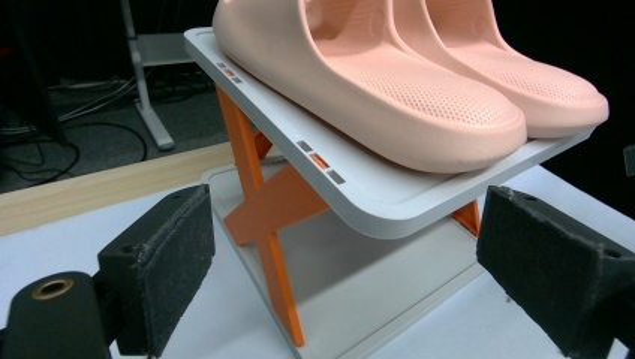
- Out of point (x=149, y=199) and point (x=183, y=265), which one is the farther away? Format: JSON
- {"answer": "point (x=149, y=199)"}
- How far is point (x=119, y=111) from where the picture was taken in centimetres? Format: JSON
- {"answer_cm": 167.8}
- Work out how far point (x=155, y=325) is from the camera's viewpoint. (in centimetres) Format: JSON
- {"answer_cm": 6.6}
- need distance point (x=149, y=199) to point (x=192, y=26)
(in centimetres) Format: JSON
- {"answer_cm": 172.6}
